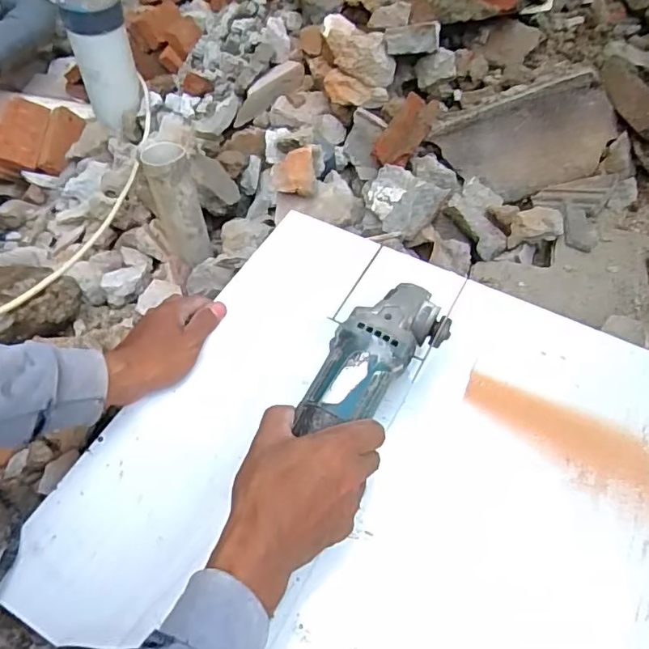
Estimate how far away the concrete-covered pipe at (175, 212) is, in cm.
80.6
